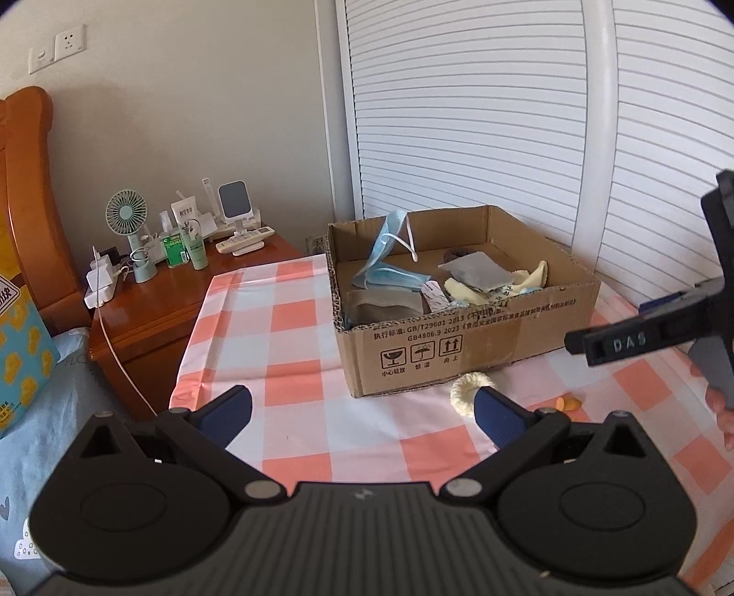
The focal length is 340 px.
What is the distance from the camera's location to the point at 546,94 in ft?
1.402

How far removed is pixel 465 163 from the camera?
65.4cm

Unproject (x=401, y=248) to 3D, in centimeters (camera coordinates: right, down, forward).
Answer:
(5.6, -8.5, 48.5)

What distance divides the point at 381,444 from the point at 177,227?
1.957 feet

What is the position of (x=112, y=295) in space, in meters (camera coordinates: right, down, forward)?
(-0.554, -0.027, 0.608)

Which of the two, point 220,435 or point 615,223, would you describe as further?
point 615,223

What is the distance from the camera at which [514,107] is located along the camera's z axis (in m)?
0.494

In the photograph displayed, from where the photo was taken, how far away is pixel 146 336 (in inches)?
20.43

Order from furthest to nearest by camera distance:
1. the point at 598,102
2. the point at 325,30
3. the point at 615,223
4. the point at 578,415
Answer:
the point at 325,30, the point at 615,223, the point at 598,102, the point at 578,415

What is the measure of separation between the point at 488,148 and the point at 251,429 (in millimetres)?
627

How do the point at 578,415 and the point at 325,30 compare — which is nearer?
the point at 578,415

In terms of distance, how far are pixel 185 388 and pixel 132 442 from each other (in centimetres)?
28.0

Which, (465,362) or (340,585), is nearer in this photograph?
(340,585)

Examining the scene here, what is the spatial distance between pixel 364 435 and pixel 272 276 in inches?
11.89

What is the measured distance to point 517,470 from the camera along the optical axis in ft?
0.211

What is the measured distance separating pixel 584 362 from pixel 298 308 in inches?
13.11

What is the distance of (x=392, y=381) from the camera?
0.929 feet

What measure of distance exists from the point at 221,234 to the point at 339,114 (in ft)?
1.688

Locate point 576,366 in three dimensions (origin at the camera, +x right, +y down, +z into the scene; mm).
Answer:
(212, 58, 288)

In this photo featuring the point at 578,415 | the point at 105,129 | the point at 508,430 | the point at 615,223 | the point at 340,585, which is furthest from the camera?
the point at 105,129

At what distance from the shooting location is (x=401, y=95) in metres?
0.719

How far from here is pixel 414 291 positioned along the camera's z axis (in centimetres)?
38.0

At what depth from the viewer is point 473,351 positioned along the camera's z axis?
0.280 m
